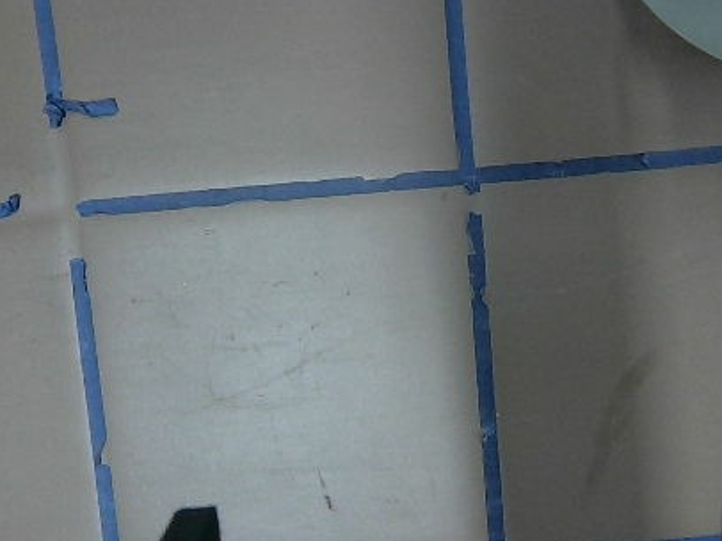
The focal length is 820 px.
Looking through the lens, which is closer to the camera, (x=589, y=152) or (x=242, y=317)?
(x=589, y=152)

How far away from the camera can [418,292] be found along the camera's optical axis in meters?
0.502

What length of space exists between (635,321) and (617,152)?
10.3 centimetres

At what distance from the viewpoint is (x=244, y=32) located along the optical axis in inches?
19.04

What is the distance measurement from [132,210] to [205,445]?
0.152 metres

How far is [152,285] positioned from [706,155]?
0.343 meters

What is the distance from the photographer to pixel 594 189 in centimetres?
48.4

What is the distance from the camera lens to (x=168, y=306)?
1.686ft

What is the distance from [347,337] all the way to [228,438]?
99 mm

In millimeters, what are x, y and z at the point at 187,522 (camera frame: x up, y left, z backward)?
(-42, 29, -143)

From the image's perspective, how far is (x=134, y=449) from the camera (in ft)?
1.738

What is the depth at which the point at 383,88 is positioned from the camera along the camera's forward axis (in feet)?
1.586

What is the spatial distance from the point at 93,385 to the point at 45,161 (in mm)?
141

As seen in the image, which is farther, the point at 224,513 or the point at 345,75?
the point at 224,513

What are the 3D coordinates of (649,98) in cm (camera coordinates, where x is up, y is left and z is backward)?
(10.1, -17.0, -47.3)

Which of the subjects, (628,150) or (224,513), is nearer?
(628,150)

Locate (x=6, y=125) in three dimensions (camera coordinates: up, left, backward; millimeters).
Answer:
(87, 213, -503)

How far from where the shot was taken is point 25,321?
0.521 meters

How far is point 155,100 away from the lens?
49.4 centimetres

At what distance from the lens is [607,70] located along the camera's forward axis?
0.473 metres

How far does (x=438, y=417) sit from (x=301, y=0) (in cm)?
26.4
